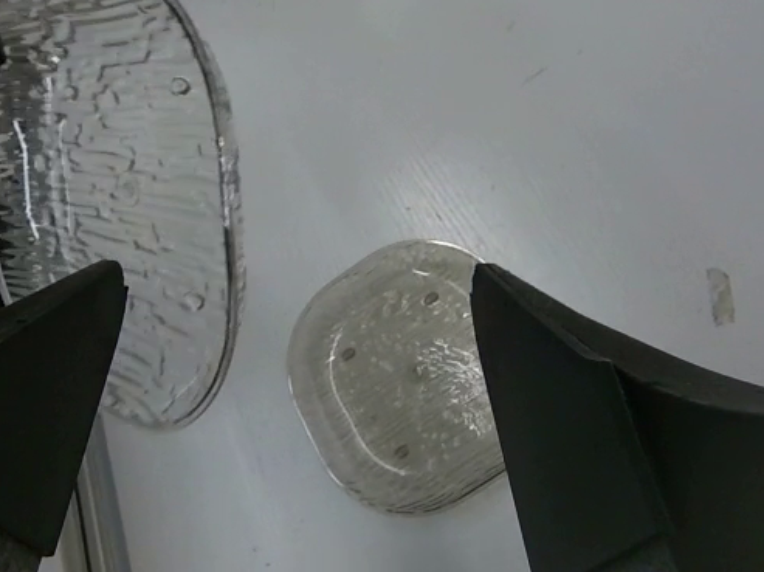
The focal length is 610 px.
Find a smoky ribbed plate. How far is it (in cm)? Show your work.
Pixel: (386, 379)
Opposite edges: (374, 253), (408, 513)
Apparent span = √((408 − 374)² + (513 − 253)²) = 262 px
True span ≈ 15.2 cm
Depth = focal length × true span / apparent span = 610 × 15.2 / 262 = 35.4 cm
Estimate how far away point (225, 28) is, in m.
0.536
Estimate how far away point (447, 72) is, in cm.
43.3
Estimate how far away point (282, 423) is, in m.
0.378
